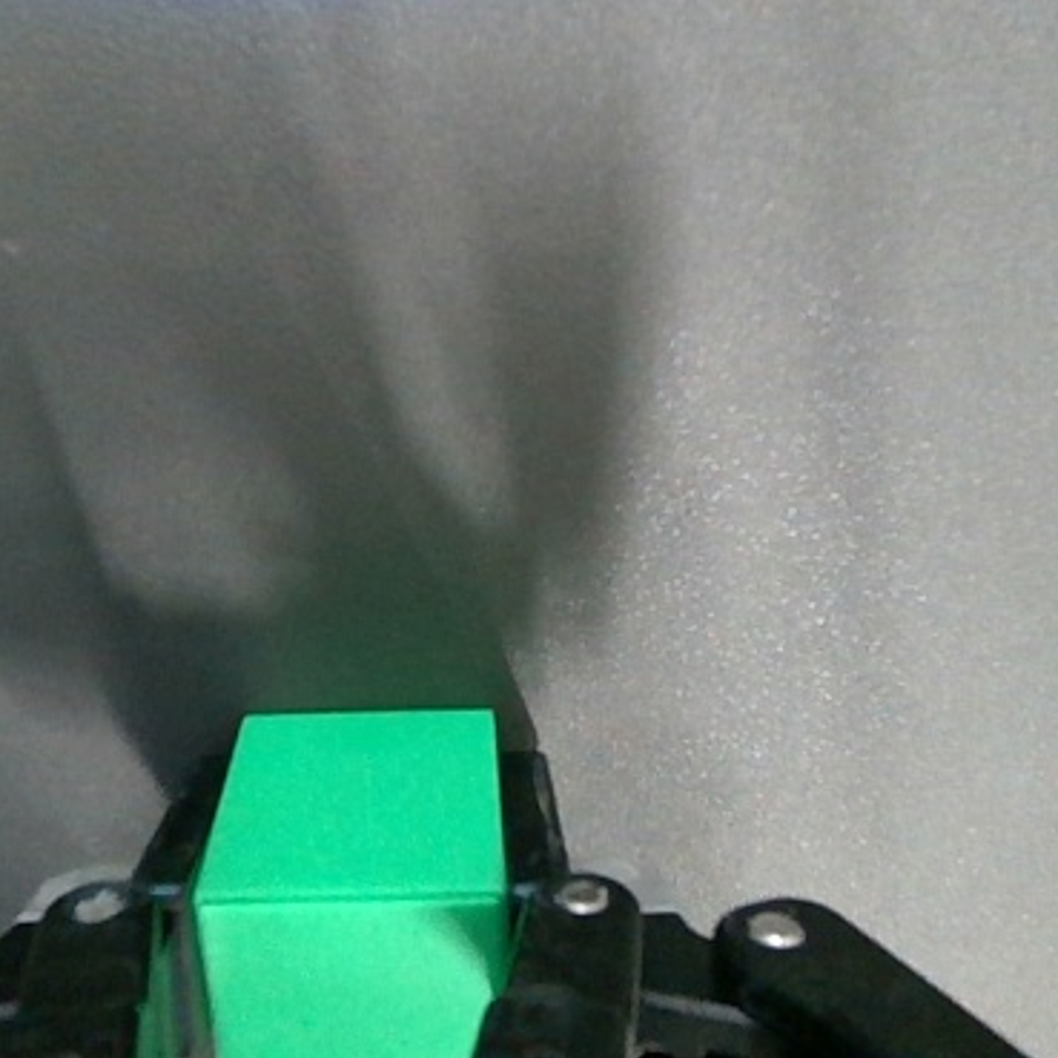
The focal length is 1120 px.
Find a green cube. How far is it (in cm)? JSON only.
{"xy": [354, 884], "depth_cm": 12.3}
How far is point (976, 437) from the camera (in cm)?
13.8
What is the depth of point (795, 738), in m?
0.16
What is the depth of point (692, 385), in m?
0.14
